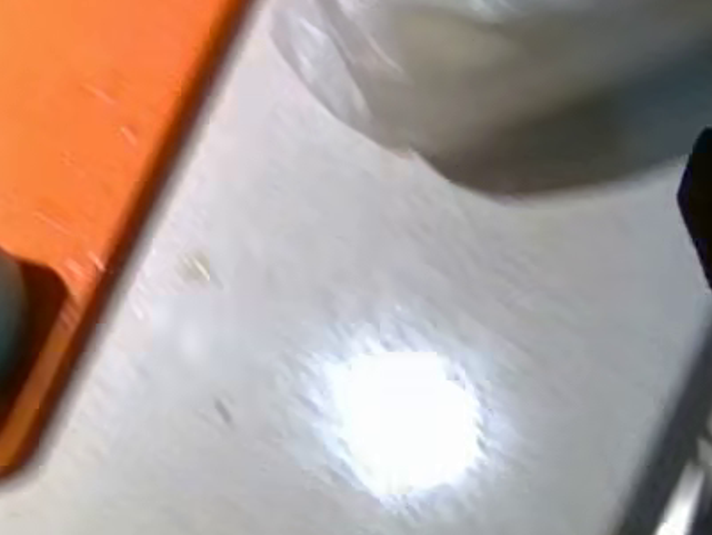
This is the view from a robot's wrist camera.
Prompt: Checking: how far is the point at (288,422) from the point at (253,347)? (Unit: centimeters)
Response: around 4 centimeters

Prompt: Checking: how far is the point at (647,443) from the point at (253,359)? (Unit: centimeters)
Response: around 16 centimeters

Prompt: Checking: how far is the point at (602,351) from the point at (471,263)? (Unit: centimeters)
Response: around 6 centimeters

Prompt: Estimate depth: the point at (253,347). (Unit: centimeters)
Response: around 46 centimeters

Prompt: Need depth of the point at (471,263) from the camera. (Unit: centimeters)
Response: around 41 centimeters

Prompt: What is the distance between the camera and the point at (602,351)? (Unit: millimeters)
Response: around 380 millimeters

